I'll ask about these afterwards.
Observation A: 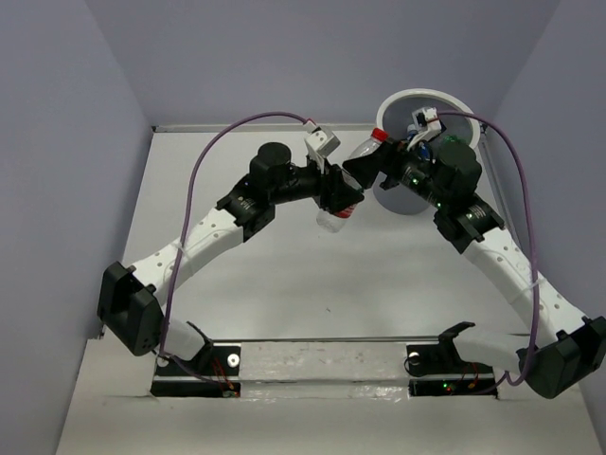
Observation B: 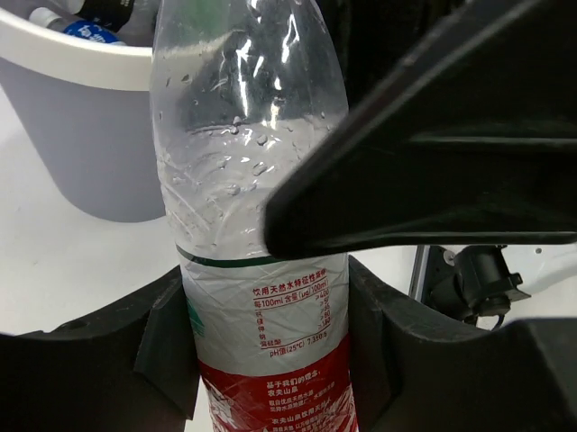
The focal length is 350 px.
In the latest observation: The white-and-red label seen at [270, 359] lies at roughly 0.100 m from the camera.
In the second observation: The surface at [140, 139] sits 0.313 m from the camera.
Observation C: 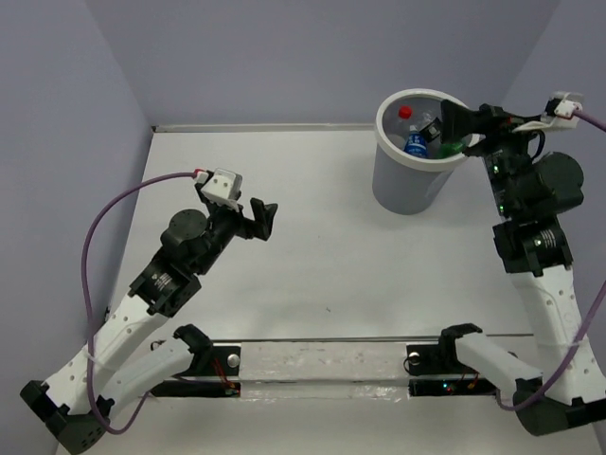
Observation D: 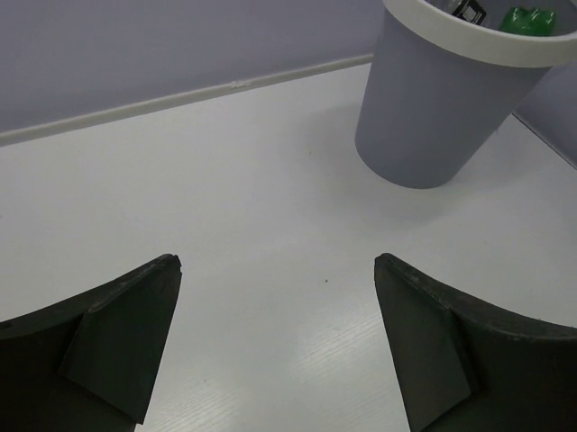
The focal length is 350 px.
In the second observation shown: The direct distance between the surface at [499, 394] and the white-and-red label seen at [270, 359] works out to 0.069 m.
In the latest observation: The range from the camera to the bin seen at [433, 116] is 0.452 m.
